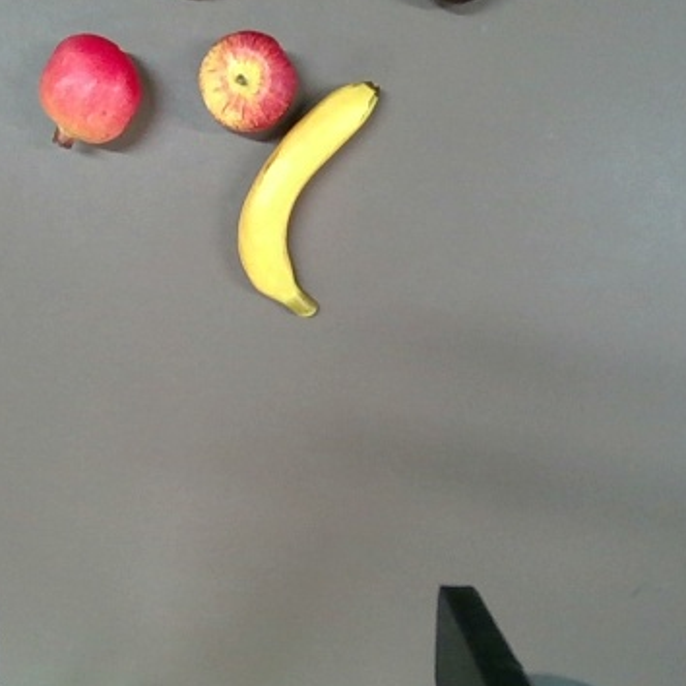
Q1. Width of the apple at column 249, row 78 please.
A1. 72 mm

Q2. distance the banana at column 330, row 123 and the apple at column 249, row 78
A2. 72 mm

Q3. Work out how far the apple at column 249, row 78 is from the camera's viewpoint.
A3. 548 mm

